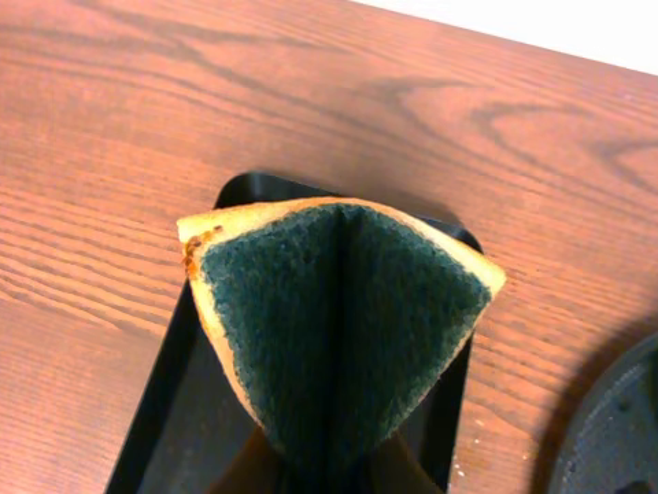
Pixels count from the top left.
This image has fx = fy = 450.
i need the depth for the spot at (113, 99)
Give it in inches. 14.7
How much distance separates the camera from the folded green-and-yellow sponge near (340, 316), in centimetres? 7.1
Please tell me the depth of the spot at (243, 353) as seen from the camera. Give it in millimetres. 65
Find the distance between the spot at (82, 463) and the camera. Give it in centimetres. 28.0
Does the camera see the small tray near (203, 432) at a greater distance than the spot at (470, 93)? no
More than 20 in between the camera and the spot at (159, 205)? no
